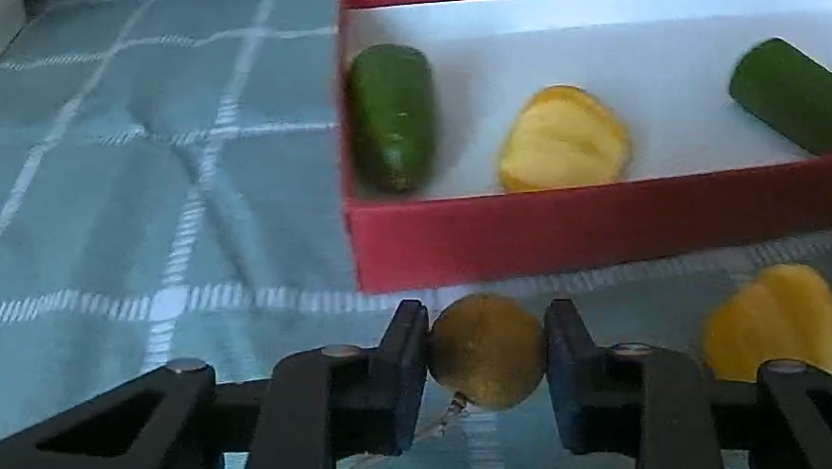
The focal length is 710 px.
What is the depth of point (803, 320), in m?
0.16
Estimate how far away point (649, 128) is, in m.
0.29
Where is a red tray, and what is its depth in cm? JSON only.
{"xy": [681, 226], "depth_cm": 21.4}
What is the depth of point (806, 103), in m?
0.26
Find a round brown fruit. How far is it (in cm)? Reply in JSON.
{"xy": [485, 351], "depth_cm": 13.1}
